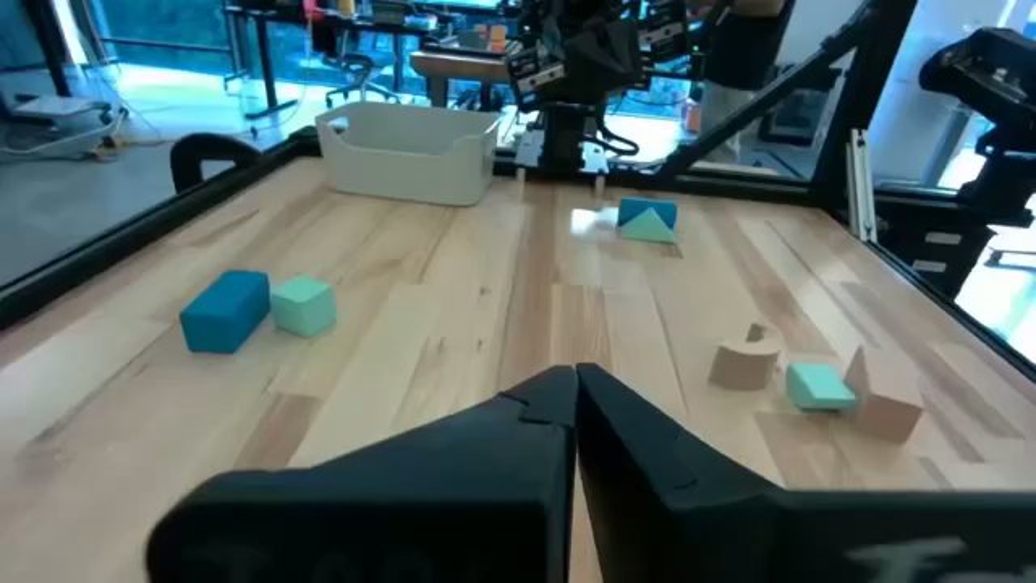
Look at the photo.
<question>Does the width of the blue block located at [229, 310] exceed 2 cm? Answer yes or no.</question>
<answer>yes</answer>
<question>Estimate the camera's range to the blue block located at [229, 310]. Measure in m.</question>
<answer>I'd estimate 0.334 m.</answer>
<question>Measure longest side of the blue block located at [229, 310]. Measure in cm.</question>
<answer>Best guess, 6.8 cm.</answer>
